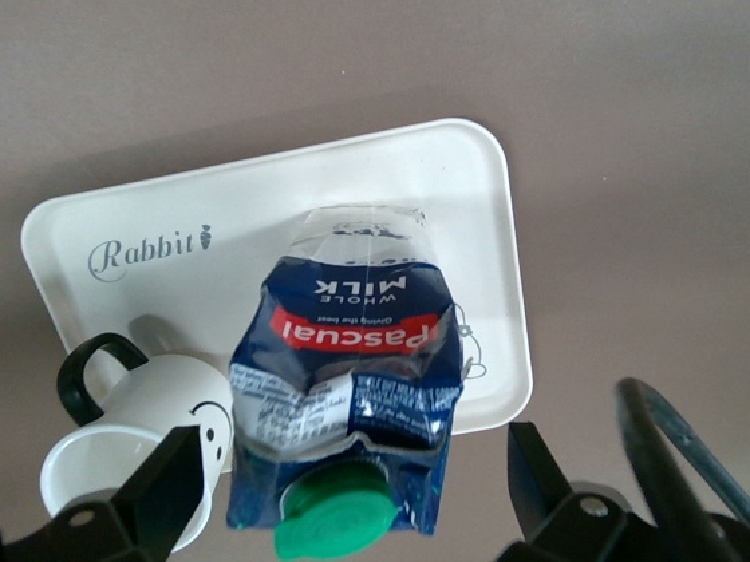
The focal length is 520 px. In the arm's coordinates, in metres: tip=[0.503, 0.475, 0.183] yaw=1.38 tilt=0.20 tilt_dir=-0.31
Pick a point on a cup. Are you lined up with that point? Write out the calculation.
Cup: at (143, 434)
Going straight down, the gripper lands at: (354, 431)
Offset right in the picture ≈ -0.123 m
Offset up in the picture ≈ -0.075 m
Picture right, in the arm's axes = (cos(yaw), sin(yaw)) = (cos(1.38), sin(1.38)) = (0.190, 0.982)
Picture up, in the arm's axes = (-sin(yaw), cos(yaw)) = (-0.982, 0.190)
Move = offset right × picture right + offset up × picture up = -0.123 × (0.190, 0.982) + (-0.075) × (-0.982, 0.190) = (0.050, -0.135) m
Goal = tip + move = (0.503, 0.475) + (0.050, -0.135) = (0.553, 0.340) m
Distance to move = √(0.050² + (-0.135)²) = 0.144 m
Lined up (within 0.02 m)? 0.144 ≥ 0.02, so no
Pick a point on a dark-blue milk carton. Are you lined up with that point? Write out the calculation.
Dark-blue milk carton: at (351, 347)
Going straight down, the gripper lands at: (354, 431)
Offset right in the picture ≈ -0.001 m
Offset up in the picture ≈ 0.027 m
Picture right, in the arm's axes = (cos(yaw), sin(yaw)) = (cos(1.38), sin(1.38)) = (0.190, 0.982)
Picture up, in the arm's axes = (-sin(yaw), cos(yaw)) = (-0.982, 0.190)
Move = offset right × picture right + offset up × picture up = -0.001 × (0.190, 0.982) + 0.027 × (-0.982, 0.190) = (-0.027, 0.004) m
Goal = tip + move = (0.503, 0.475) + (-0.027, 0.004) = (0.476, 0.479) m
Distance to move = √((-0.027)² + 0.004²) = 0.027 m
Lined up (within 0.02 m)? 0.027 ≥ 0.02, so no
